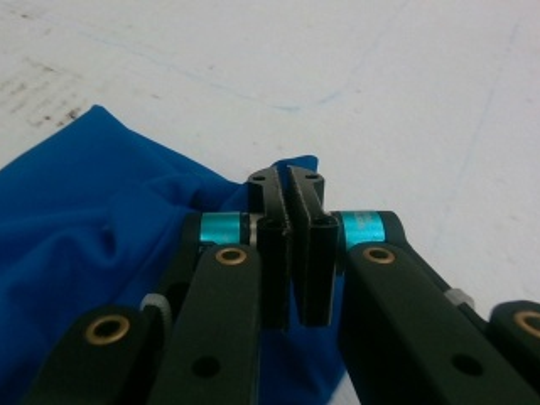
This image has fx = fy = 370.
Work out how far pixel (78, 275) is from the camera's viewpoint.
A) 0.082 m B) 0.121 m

B

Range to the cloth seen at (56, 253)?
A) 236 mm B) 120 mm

B

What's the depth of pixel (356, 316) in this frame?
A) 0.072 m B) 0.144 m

A

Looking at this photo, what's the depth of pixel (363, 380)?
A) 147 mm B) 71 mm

B

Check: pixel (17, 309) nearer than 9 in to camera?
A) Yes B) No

A

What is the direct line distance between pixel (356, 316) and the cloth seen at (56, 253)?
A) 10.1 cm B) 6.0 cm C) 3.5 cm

A

